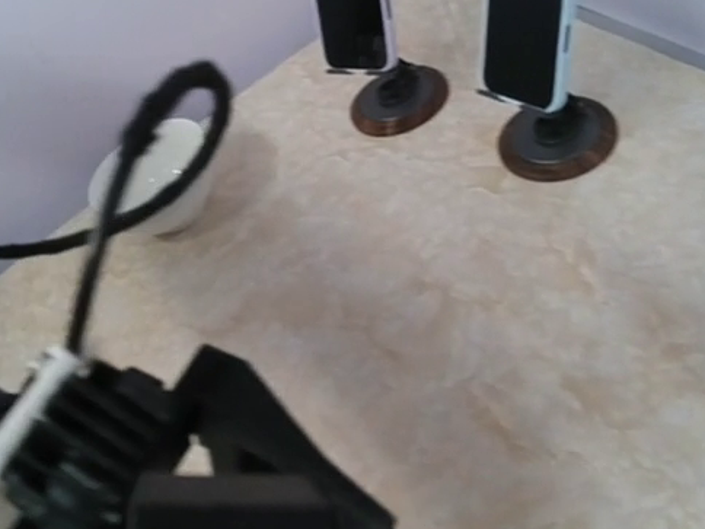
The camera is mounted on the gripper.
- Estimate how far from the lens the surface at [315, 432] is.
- 18.9in.
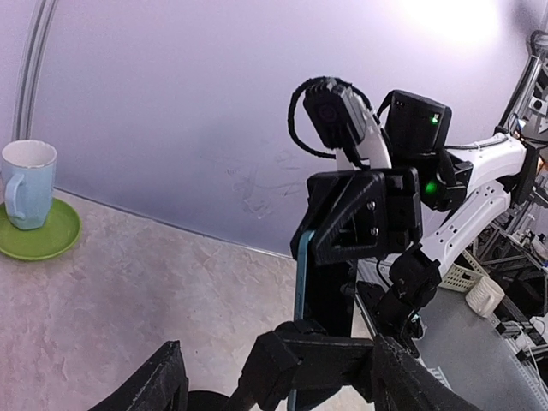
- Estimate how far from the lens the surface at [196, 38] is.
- 17.6in.
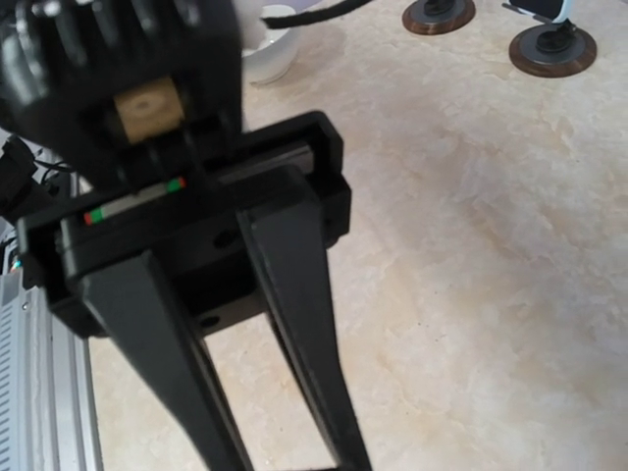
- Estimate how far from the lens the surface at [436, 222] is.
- 16.3in.
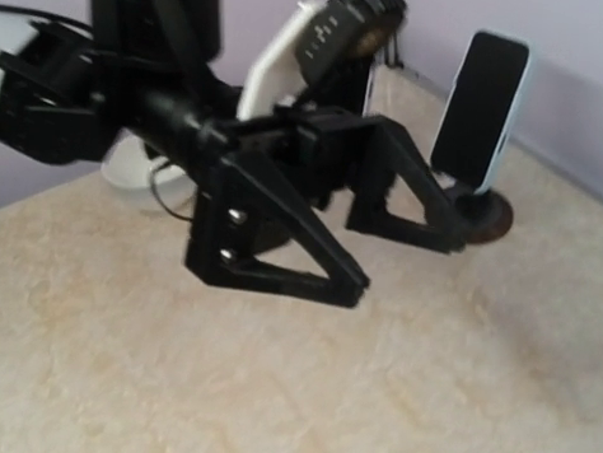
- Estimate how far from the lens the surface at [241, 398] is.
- 21.2in.
